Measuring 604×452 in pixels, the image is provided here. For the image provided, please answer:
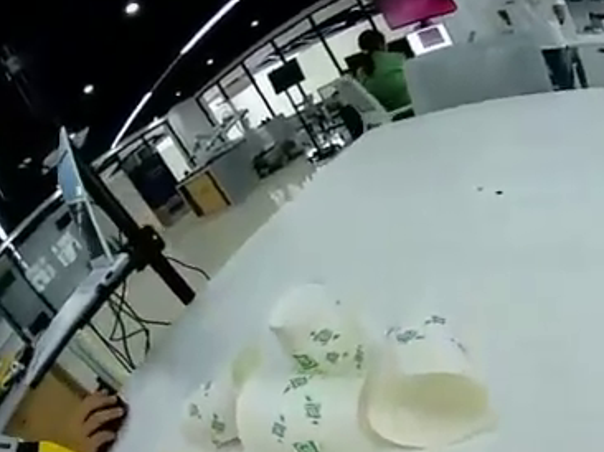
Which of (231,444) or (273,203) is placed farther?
(273,203)

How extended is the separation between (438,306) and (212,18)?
4489 millimetres

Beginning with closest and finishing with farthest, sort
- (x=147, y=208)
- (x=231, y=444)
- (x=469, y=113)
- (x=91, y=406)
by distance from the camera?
1. (x=231, y=444)
2. (x=91, y=406)
3. (x=469, y=113)
4. (x=147, y=208)

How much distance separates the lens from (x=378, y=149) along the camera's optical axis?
865mm

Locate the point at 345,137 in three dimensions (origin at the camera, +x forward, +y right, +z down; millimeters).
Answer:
(4347, 538, -1153)

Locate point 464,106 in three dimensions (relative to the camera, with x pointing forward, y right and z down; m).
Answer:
(0.890, 0.454, -0.372)

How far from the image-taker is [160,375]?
1.478 feet

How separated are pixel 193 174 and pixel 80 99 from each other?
2088mm

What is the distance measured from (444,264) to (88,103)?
5.27 metres

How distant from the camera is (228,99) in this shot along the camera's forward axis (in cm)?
561.7

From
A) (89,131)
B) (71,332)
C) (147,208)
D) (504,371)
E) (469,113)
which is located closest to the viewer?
(504,371)

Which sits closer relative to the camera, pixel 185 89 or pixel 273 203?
pixel 273 203

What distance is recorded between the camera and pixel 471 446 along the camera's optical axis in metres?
0.17

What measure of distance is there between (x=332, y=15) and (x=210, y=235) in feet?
11.34

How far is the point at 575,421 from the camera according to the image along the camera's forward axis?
5.37 inches

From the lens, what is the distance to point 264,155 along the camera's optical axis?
5151 millimetres

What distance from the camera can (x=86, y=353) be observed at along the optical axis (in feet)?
4.78

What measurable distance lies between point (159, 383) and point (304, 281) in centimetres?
25.9

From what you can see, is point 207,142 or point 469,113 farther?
point 207,142

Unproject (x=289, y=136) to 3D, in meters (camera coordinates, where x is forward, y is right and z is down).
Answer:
(5.251, -0.203, -1.405)

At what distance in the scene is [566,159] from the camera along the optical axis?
1.314ft

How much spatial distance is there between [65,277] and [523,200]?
20.060 feet

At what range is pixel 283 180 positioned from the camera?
4493 mm
